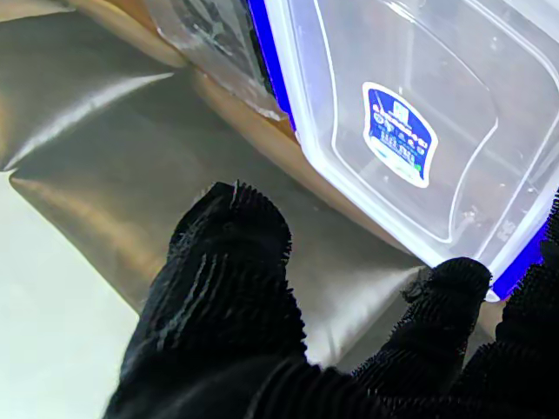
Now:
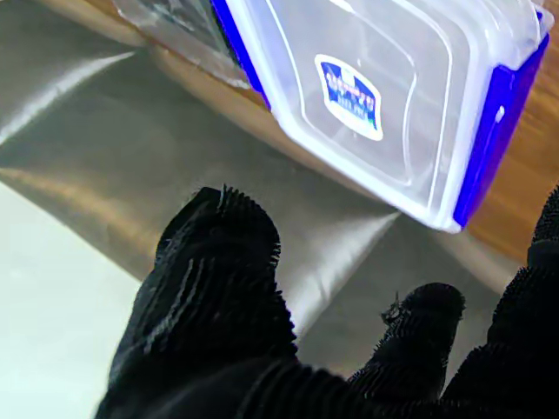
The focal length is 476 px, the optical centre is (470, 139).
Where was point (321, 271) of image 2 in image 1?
[333, 323]
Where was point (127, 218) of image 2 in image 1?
[138, 244]
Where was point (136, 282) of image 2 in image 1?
[137, 309]
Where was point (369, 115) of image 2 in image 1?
[418, 159]
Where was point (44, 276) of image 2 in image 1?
[43, 299]
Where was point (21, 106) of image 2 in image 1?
[53, 117]
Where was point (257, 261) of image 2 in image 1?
on the gripper
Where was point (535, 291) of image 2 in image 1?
on the gripper
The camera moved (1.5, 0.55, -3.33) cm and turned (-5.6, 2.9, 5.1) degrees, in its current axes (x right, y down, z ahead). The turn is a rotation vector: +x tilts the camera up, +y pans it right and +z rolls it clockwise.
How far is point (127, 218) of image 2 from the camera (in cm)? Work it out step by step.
Match in image 1: (138, 244)
Lens distortion: small
Corrected for the turn = (138, 244) rotated by (5.6, -2.9, -5.1) degrees = (117, 230)
Shift in y = 230 - 218 = 12 px
Pixels from centre = 230 - 139 = 91 px
Depth = (focal length * move down - pixels from centre * move ahead) / shift = (476 * 0.55 - 91 * (-3.33)) / 12 = (261.8 - (-303.03)) / 12 = 564.83 / 12 = 47.1 cm
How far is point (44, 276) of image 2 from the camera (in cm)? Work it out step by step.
Match in image 1: (43, 299)
Lens distortion: too large to triangulate
Depth: about 42.6 cm
